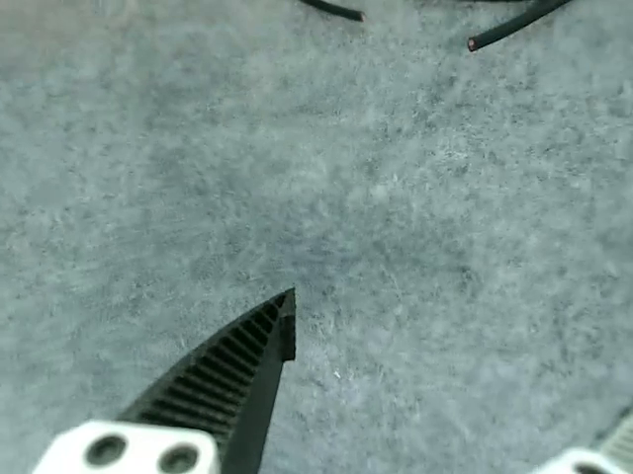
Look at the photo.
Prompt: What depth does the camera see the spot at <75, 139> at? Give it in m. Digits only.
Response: 0.245

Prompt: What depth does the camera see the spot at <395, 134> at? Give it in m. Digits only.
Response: 0.189

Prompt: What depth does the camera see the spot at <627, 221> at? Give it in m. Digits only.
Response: 0.158

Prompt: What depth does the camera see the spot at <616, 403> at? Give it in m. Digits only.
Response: 0.152

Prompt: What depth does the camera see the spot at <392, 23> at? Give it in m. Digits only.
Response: 0.198

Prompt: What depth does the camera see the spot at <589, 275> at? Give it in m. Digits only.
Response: 0.160

